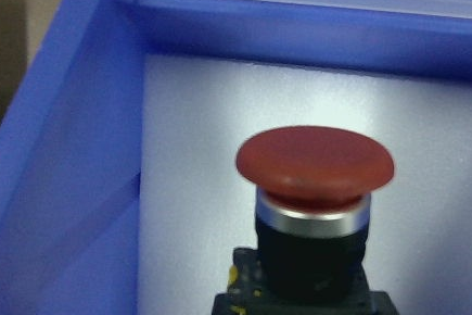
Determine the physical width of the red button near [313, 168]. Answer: 4.2 cm wide.
